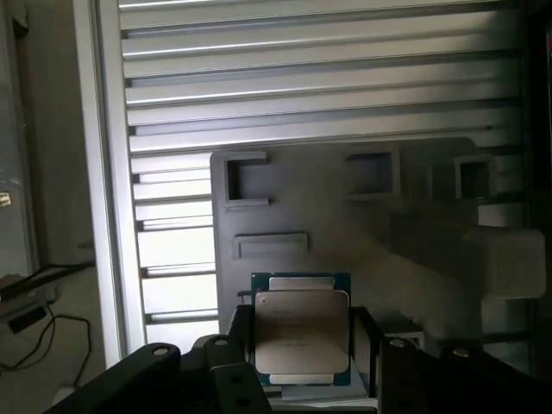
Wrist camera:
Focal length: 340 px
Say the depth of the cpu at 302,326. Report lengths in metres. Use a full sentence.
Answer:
The distance from the camera to the cpu at 302,326 is 0.138 metres.
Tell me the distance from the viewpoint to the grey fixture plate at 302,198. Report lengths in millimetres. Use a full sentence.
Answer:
In camera coordinates, the grey fixture plate at 302,198 has a depth of 275 millimetres.
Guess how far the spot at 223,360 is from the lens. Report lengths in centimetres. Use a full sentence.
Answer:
The spot at 223,360 lies at roughly 9.4 centimetres from the camera.
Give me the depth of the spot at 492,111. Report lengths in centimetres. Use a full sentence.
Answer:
From where the picture was taken, the spot at 492,111 is about 27.9 centimetres away.
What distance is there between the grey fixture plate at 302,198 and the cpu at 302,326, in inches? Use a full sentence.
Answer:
The cpu at 302,326 lies at a distance from the grey fixture plate at 302,198 of about 5.8 inches.
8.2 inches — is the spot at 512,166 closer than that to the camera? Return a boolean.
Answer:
false
